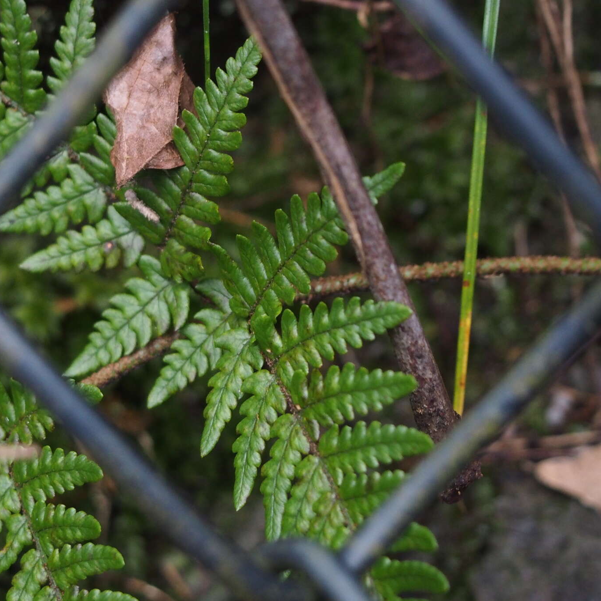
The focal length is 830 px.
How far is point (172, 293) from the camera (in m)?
0.158
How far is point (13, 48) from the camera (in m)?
0.152
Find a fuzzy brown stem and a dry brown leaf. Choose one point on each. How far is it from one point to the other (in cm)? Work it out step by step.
Fuzzy brown stem: pixel (130, 361), depth ≈ 15.8 cm
Dry brown leaf: pixel (149, 105), depth ≈ 15.3 cm
Difference across the image ≈ 4.7 cm
Depth difference = 15.8 - 15.3 = 0.5 cm
Straight-line distance = √(difference across the image² + depth difference²) = √(4.7² + 0.5²) = 4.7 cm
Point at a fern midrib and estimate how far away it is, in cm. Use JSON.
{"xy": [201, 155], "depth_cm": 14.6}
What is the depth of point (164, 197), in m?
0.154
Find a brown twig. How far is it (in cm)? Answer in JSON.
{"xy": [361, 283], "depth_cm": 14.9}
